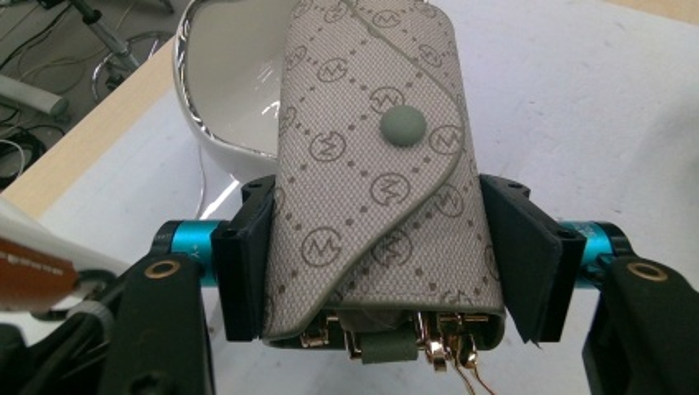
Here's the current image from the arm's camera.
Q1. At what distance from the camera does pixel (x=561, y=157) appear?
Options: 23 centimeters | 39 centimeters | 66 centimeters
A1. 23 centimeters

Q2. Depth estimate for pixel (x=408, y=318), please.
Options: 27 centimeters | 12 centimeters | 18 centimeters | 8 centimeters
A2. 8 centimeters

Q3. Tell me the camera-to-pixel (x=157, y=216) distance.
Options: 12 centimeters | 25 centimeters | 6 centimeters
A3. 25 centimeters

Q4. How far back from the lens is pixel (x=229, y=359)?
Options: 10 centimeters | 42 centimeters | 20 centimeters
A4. 20 centimeters

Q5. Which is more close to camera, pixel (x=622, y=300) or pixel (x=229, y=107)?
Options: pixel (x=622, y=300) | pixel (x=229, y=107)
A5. pixel (x=622, y=300)

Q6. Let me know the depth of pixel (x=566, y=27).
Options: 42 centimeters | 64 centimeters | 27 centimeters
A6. 27 centimeters

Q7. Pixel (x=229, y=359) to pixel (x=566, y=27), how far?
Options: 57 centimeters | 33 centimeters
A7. 33 centimeters

